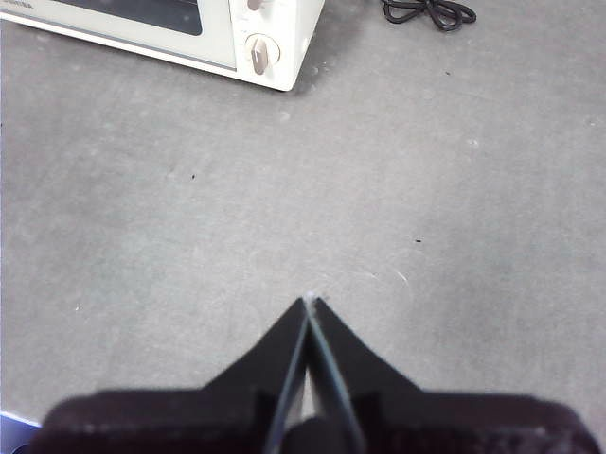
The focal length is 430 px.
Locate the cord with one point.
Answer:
(428, 8)

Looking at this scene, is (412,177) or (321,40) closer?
(412,177)

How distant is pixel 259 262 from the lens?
0.421 m

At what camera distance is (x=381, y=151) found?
489 mm

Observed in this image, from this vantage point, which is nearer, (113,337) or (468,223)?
(113,337)

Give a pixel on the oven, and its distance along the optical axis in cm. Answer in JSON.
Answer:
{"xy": [180, 33], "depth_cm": 44.8}

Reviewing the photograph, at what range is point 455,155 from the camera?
496 mm

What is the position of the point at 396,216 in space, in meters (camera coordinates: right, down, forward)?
(0.091, -0.010, 0.456)

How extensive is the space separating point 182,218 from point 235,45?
0.186m

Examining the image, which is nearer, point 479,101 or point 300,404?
point 300,404

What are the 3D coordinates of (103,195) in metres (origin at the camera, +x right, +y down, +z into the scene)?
(-0.210, -0.031, 0.436)

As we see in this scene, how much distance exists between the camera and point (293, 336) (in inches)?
3.97

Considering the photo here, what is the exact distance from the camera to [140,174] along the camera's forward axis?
17.71 inches

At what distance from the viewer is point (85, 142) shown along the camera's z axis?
1.508 ft

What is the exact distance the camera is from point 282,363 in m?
0.088

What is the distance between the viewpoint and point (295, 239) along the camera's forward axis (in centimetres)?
43.5

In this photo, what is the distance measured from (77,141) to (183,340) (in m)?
0.248

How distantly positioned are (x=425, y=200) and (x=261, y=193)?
179 millimetres

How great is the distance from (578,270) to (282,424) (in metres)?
0.462
